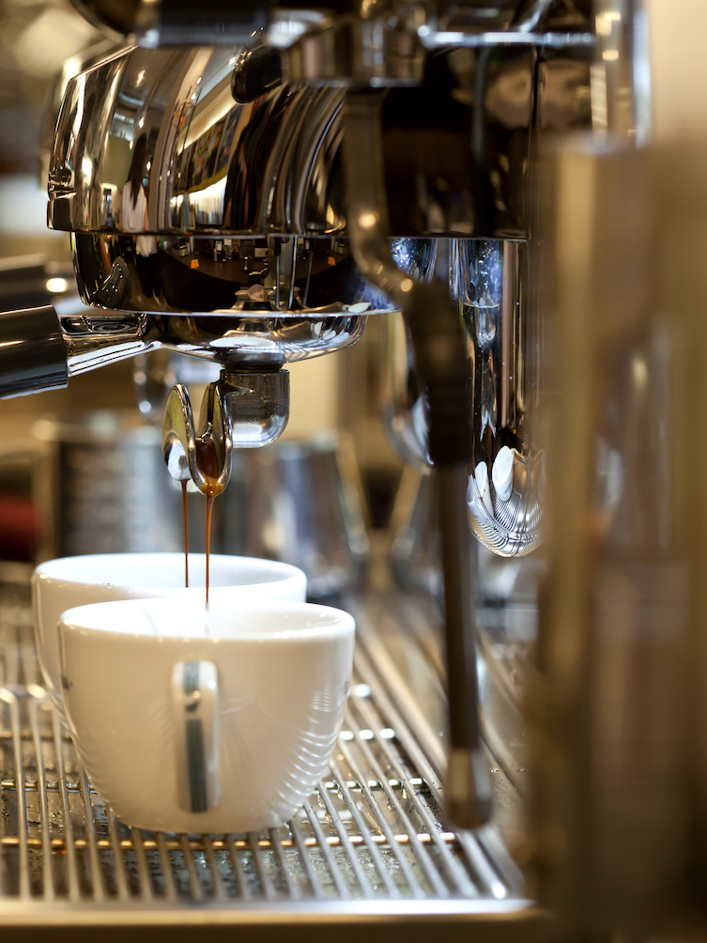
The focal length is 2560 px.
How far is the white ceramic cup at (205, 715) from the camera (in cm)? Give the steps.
Edges: (61, 687), (349, 687)
True size ≈ 7.9 cm
Apparent size = 349 − 61 = 288 px
Depth = focal length × true size ÷ apparent size = 2560 × 7.9 ÷ 288 = 70.2 cm
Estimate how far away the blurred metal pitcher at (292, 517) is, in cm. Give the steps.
Edges: (312, 439), (312, 598)
True size ≈ 6.1 cm
Apparent size = 598 − 439 = 159 px
Depth = focal length × true size ÷ apparent size = 2560 × 6.1 ÷ 159 = 98.2 cm
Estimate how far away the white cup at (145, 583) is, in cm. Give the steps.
Edges: (48, 689), (304, 572)
True size ≈ 8.8 cm
Apparent size = √((304 − 48)² + (689 − 572)²) = 281 px
Depth = focal length × true size ÷ apparent size = 2560 × 8.8 ÷ 281 = 80.2 cm
